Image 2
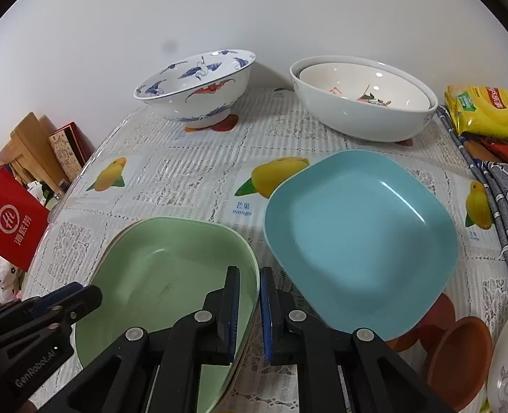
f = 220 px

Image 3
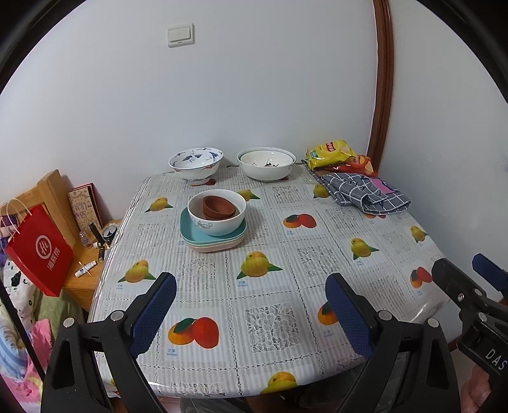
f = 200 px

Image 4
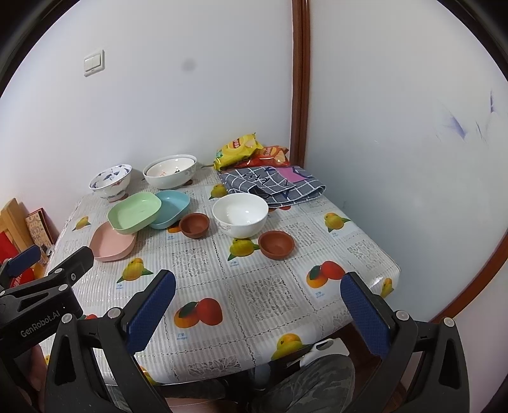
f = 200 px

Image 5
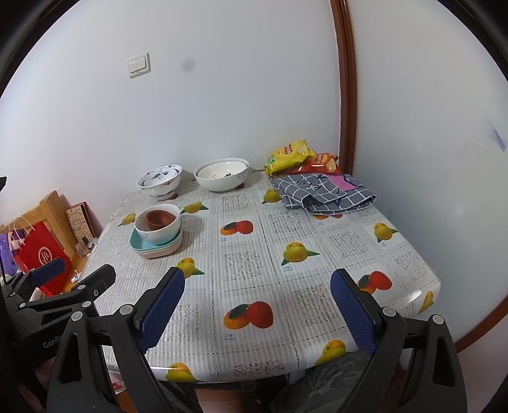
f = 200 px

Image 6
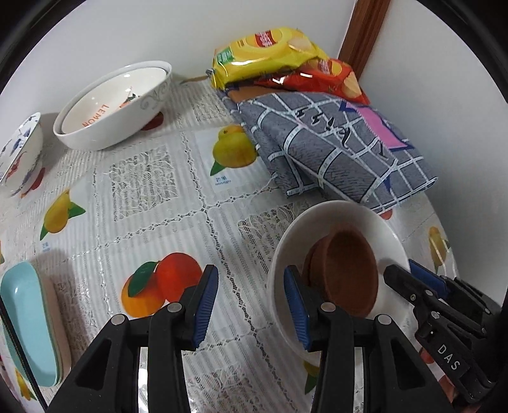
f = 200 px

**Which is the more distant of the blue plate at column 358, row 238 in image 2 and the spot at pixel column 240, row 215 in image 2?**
The spot at pixel column 240, row 215 in image 2

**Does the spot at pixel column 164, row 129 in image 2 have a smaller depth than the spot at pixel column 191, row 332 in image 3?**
No

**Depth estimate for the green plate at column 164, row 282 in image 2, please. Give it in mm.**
Roughly 149 millimetres

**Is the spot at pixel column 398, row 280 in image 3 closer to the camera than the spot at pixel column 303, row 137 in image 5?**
Yes

